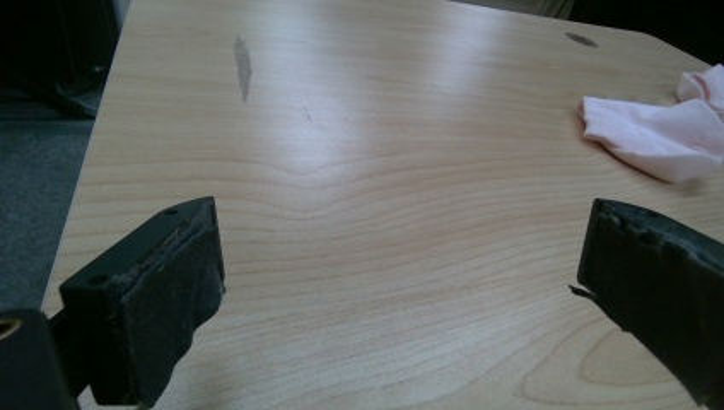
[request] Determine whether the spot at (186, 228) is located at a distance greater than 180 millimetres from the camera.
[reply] no
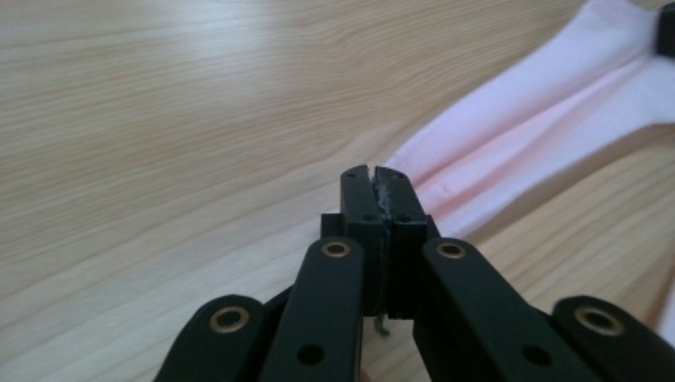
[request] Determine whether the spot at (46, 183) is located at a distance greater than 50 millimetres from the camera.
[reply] yes
